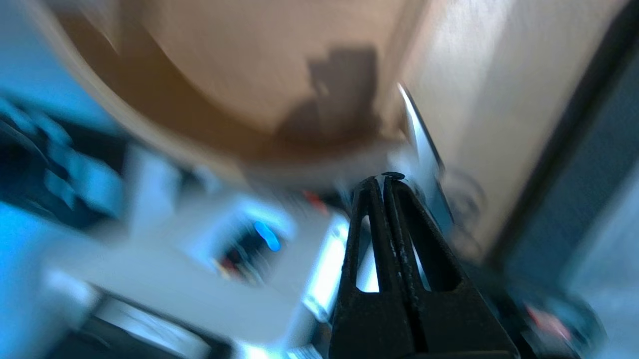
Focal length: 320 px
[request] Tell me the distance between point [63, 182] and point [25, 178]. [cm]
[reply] 5
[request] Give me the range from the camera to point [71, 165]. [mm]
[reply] 428
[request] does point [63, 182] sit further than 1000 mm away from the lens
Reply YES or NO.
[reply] NO
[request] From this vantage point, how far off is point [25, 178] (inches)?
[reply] 17
